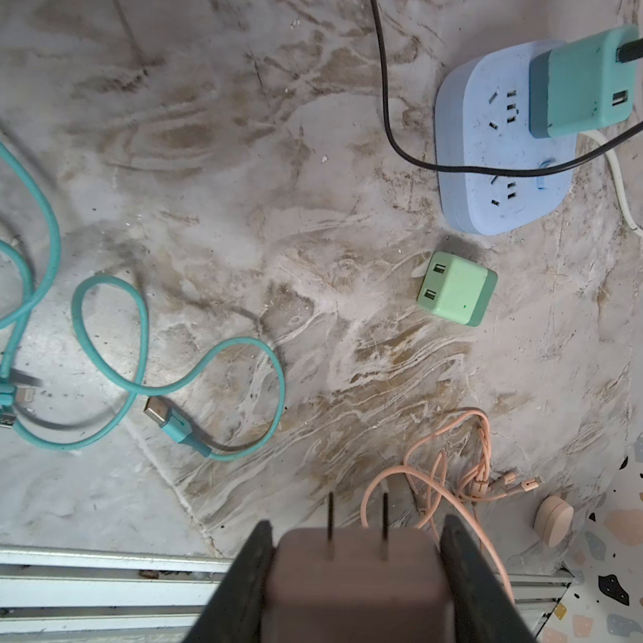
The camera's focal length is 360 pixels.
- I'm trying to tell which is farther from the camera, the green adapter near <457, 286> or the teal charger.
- the green adapter
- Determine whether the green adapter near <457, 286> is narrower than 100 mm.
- yes
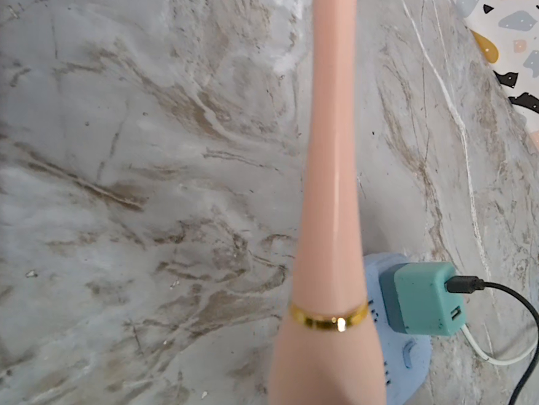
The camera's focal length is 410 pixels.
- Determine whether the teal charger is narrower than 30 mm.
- no
